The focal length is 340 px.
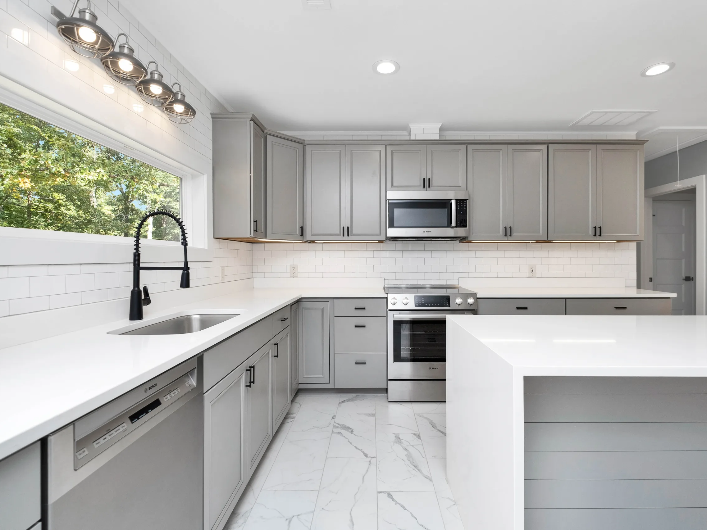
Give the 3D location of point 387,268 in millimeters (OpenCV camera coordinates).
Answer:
(363, 36, 3583)

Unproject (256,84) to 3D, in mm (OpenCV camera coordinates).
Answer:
(-729, -1368, 2626)

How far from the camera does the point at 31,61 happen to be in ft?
4.38

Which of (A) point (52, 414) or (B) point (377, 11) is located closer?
(A) point (52, 414)

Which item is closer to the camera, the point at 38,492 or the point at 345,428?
the point at 38,492

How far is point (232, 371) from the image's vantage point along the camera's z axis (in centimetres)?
156

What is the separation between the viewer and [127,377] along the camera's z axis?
901 millimetres

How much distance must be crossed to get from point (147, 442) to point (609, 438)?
58.8 inches

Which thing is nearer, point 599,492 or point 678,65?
point 599,492

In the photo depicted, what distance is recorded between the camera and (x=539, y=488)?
1.15 meters

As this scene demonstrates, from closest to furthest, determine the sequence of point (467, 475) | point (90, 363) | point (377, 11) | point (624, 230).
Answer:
1. point (90, 363)
2. point (467, 475)
3. point (377, 11)
4. point (624, 230)

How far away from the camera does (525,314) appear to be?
2.76 meters

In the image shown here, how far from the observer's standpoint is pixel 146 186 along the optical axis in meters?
2.21

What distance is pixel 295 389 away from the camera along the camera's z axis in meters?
2.97

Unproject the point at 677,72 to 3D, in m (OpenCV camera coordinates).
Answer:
(2.28, -1.35, 2.30)

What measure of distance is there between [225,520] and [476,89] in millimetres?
3086

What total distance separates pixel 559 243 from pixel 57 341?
13.0 ft

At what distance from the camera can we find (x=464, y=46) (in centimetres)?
209

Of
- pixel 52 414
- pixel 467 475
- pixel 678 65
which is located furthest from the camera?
pixel 678 65

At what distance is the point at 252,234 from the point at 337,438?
1.67m

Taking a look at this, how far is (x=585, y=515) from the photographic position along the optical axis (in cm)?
116

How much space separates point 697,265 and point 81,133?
18.1ft

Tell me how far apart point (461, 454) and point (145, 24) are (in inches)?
111
